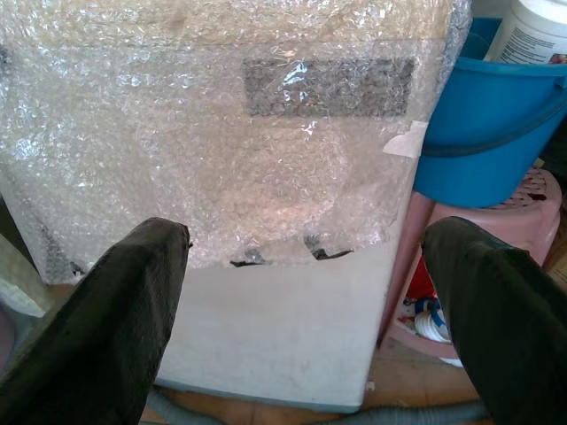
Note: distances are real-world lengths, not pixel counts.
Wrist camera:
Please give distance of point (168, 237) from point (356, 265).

36.4 centimeters

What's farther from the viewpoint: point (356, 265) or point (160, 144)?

point (356, 265)

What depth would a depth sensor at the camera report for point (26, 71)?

32.9 centimeters

